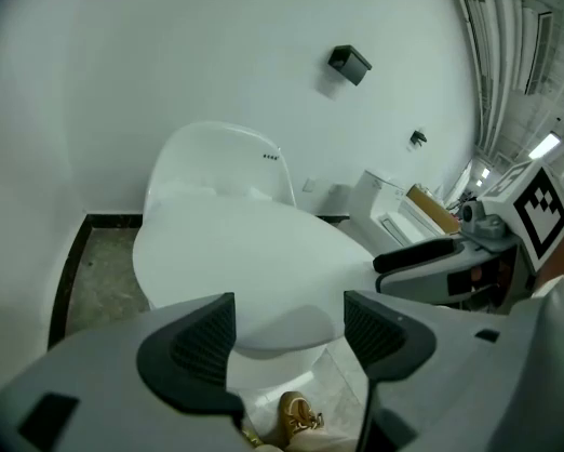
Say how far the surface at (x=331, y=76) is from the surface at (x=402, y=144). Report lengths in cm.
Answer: 95.6 cm.
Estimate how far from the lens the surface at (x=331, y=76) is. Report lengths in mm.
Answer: 569 mm.
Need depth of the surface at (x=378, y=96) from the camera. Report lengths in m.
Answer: 0.715 m.
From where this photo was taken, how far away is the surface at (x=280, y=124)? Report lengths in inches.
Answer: 26.6 in.
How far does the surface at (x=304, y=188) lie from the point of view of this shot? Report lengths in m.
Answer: 1.013 m.
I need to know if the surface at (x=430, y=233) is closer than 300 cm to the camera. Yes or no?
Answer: Yes.
